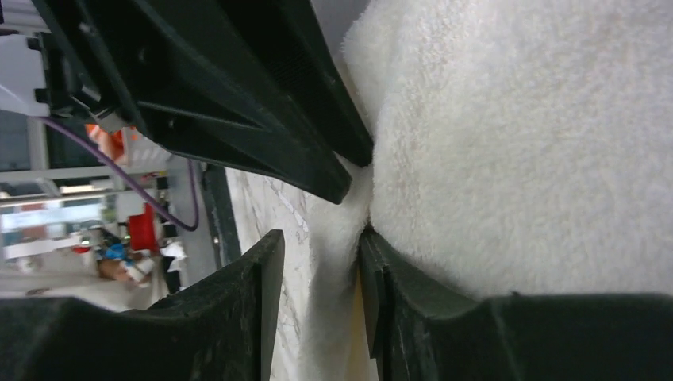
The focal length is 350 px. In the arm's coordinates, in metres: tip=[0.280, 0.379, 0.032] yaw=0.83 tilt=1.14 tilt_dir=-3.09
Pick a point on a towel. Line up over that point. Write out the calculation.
Towel: at (513, 91)
Spot straight below the gripper: (324, 234)
Gap right in the picture: about 0.071 m
Gap up in the picture: about 0.056 m
Picture right, in the arm's axes = (cos(yaw), sin(yaw)) = (cos(0.83), sin(0.83)) = (0.675, 0.738)
Picture up, in the arm's axes = (-sin(yaw), cos(yaw)) = (-0.738, 0.675)
Move = gap right * picture right + gap up * picture up = 0.071 * (0.675, 0.738) + 0.056 * (-0.738, 0.675) = (0.007, 0.090) m
Goal = tip + move = (0.280, 0.379) + (0.007, 0.090) = (0.287, 0.469) m
Length of the move = sqrt(0.007^2 + 0.090^2) = 0.090 m
Lined up before the move (within 0.02 m)? 0.090 >= 0.02, so no
